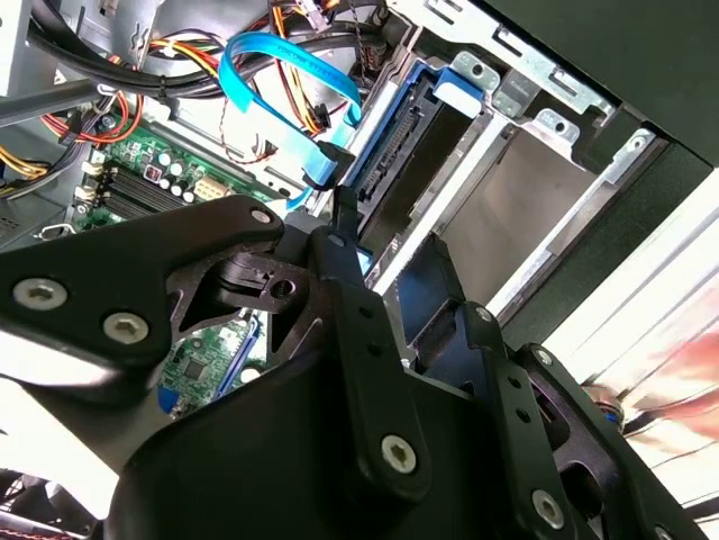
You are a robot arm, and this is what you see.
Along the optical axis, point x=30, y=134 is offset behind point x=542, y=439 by 229 mm.
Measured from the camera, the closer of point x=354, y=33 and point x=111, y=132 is point x=354, y=33.
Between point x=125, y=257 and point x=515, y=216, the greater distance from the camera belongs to point x=515, y=216.
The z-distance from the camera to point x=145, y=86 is 244 mm.
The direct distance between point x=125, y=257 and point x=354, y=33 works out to 190 mm.
